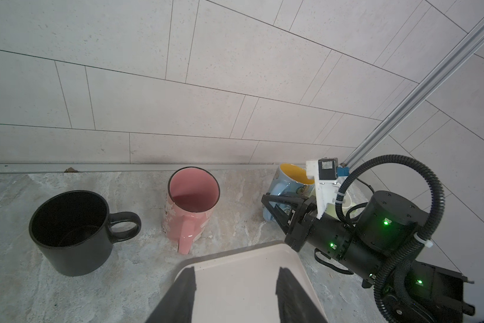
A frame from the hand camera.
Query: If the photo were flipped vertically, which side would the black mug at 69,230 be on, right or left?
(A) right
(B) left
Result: B
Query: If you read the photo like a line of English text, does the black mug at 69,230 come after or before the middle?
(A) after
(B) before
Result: B
